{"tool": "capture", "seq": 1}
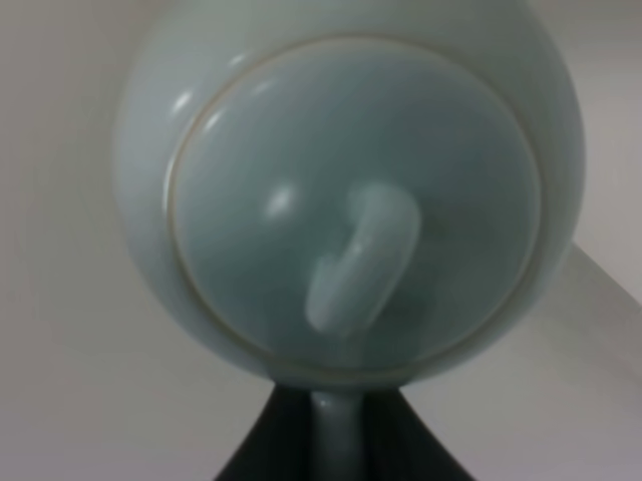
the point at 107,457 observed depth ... 11 inches.
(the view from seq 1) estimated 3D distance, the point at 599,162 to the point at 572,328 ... 4 inches.
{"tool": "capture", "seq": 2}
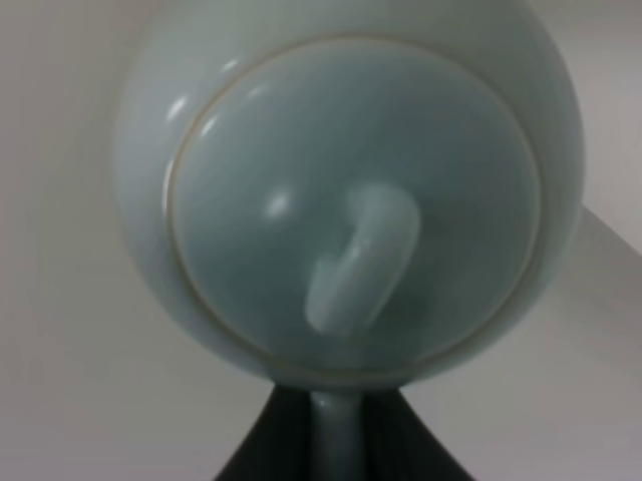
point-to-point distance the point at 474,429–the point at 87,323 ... 7 inches.
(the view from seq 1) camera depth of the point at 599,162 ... 9 inches.
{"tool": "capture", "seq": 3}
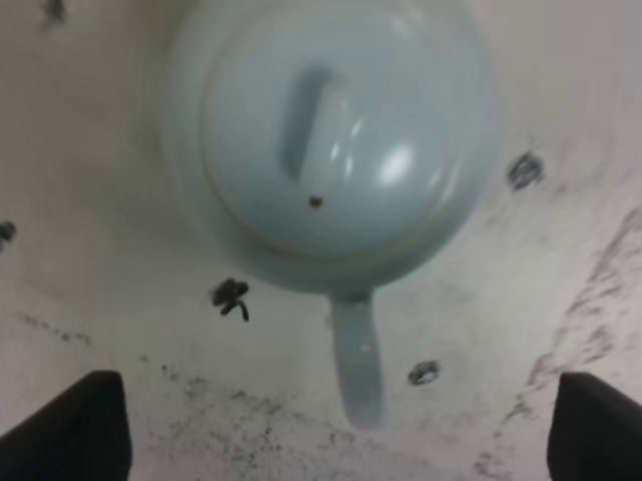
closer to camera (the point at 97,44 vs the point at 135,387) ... The point at 97,44.
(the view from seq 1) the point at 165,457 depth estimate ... 11 inches.
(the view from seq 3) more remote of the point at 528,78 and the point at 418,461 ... The point at 418,461.
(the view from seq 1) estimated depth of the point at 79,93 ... 9 inches.
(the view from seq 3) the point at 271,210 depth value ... 7 inches.
